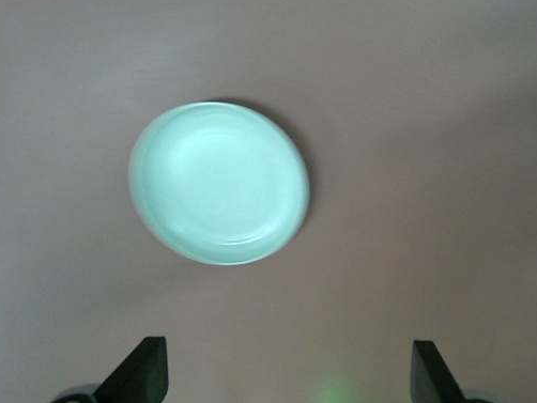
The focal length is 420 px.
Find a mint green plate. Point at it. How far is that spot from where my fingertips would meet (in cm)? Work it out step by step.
Where the fingertips would meet: pixel (290, 361), depth ≈ 16.4 cm
Mint green plate: pixel (217, 173), depth ≈ 49.2 cm
Forward = object depth - fingertip depth = 49.2 - 16.4 = 32.8 cm
Right of the fingertips ≈ -10.7 cm
Down from the fingertips ≈ -9.9 cm
Straight-line distance = √(forward² + right² + down²) = √(32.8² + (-10.7)² + (-9.9)²) = 35.9 cm
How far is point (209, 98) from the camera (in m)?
0.463
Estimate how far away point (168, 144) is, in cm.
47.9
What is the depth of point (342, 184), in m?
0.493
